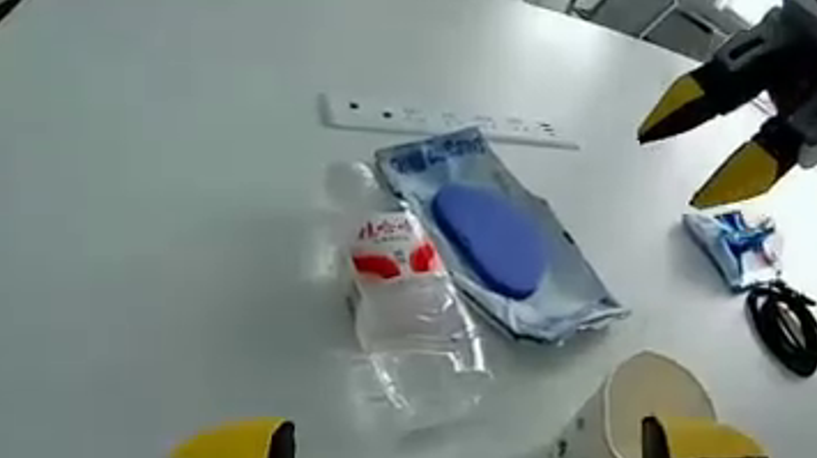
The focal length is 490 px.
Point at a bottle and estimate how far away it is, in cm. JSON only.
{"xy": [417, 334], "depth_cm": 23.3}
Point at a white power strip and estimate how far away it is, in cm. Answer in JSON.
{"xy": [346, 111], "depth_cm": 44.8}
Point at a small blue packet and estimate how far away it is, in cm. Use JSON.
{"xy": [571, 300], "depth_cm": 34.9}
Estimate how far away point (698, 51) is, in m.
2.12
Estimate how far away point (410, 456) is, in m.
0.23
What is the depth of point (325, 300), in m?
0.28
